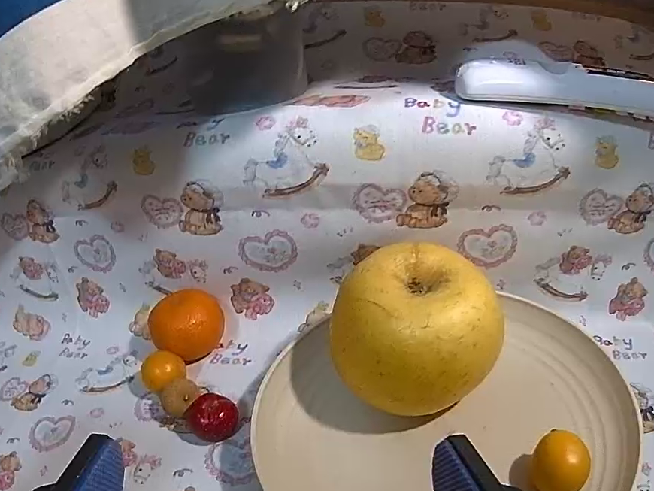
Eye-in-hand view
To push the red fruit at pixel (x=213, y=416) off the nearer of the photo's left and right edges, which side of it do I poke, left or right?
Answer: right
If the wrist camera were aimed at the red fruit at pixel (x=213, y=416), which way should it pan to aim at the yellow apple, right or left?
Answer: right
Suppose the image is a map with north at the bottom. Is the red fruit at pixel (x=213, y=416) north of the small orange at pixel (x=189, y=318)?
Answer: yes
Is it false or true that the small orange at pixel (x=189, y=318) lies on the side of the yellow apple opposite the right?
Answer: true
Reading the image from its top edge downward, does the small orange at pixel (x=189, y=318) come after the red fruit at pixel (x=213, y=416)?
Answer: no
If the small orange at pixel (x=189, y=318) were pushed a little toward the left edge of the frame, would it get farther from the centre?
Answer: yes
